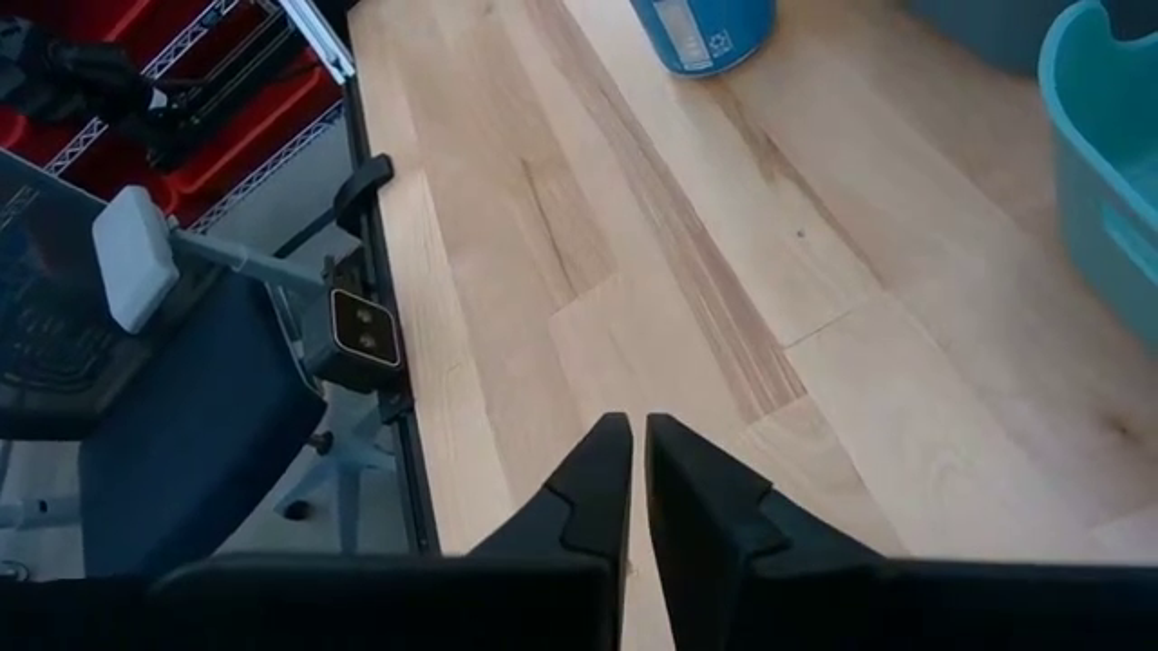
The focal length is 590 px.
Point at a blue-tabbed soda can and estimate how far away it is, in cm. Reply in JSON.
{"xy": [706, 33], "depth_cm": 28.8}
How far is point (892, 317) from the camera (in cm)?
22.1
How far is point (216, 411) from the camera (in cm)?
98.2
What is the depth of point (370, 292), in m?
0.39
